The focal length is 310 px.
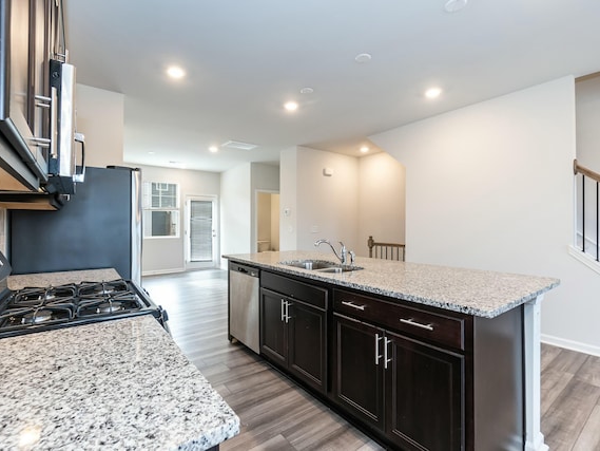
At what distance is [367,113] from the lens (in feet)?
13.2

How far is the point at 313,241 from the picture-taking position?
5.80 m

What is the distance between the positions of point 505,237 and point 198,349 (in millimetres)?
3500

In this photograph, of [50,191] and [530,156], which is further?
[530,156]

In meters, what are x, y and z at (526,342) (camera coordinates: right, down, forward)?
(1.18, 0.61, 1.63)

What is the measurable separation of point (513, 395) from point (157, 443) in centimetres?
174

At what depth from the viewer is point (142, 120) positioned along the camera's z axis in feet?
14.2

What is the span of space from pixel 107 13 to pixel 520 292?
9.98 ft

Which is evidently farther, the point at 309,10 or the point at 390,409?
the point at 309,10

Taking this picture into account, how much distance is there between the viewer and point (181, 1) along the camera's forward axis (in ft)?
6.58

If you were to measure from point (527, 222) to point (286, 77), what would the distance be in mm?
2947

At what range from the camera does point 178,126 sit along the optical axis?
15.0 ft

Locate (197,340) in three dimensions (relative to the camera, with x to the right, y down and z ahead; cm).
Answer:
(-108, 121, 324)

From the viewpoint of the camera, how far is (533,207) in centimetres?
330

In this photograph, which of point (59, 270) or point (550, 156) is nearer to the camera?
point (59, 270)

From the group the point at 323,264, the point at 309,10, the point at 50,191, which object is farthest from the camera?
the point at 323,264

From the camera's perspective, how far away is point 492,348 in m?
1.40

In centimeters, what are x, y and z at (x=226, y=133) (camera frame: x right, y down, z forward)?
(-118, -147, 493)

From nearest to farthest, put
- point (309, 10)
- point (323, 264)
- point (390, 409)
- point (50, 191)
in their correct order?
point (50, 191), point (390, 409), point (309, 10), point (323, 264)

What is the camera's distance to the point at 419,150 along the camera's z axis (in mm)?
4322

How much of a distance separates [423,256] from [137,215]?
3.58 meters

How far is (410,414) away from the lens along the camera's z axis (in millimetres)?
1522

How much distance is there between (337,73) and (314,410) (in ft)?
9.36
